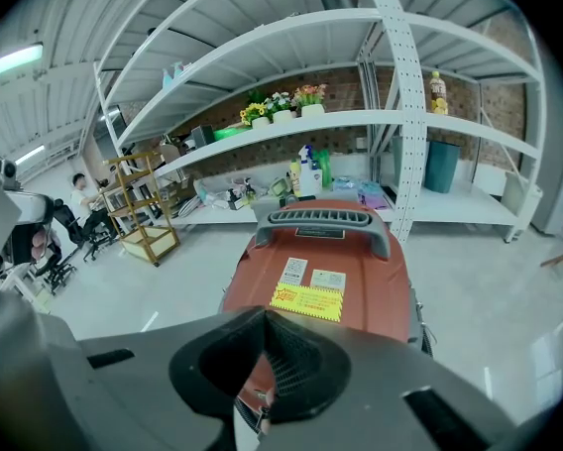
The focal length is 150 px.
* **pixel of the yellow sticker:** <306, 301>
